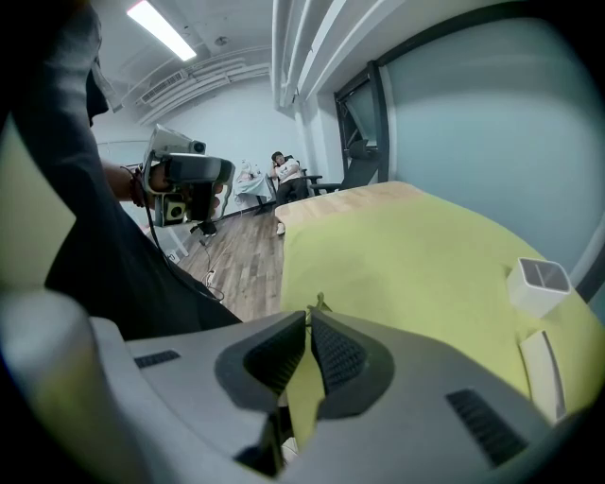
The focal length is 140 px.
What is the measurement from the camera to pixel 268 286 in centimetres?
123.4

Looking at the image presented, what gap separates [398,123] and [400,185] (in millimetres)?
773

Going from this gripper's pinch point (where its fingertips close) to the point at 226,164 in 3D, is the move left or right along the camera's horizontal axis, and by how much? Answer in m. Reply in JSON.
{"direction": "left", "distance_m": 0.078}

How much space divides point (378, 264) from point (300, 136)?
2.833 meters

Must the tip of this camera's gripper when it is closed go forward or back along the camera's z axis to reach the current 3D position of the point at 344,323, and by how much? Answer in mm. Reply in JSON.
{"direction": "back", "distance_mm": 23}

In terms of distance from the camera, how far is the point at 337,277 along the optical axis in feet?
0.924

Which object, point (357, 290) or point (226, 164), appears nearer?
point (226, 164)

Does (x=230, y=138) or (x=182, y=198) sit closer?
(x=182, y=198)

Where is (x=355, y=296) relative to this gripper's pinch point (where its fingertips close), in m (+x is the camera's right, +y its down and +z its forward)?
(0.094, 0.048, 0.132)

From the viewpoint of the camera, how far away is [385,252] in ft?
1.027

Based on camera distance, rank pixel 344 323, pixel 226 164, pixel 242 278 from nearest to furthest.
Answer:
pixel 344 323 < pixel 226 164 < pixel 242 278

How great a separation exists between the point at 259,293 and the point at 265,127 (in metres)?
2.855

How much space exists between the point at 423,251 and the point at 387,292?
0.534 ft

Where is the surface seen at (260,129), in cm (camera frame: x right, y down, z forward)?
(-89.5, -210.4, 223.6)

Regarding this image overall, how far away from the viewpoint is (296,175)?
7.328ft

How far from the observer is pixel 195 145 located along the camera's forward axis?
6.47 inches

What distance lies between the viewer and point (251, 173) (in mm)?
2541

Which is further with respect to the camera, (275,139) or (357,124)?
(275,139)

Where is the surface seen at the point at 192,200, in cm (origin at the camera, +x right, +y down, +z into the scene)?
(-17.6, -6.0, 17.8)

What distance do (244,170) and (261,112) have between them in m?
1.173

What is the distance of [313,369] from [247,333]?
0.508ft

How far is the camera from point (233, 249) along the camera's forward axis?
1883 millimetres

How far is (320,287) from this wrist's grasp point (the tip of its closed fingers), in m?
0.169

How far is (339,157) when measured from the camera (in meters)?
1.938

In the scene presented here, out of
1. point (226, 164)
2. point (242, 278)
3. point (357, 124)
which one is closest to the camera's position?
point (226, 164)

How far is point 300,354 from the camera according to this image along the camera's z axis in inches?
3.75

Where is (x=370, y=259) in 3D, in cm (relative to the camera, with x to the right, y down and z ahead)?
(14.2, 4.4, 30.6)
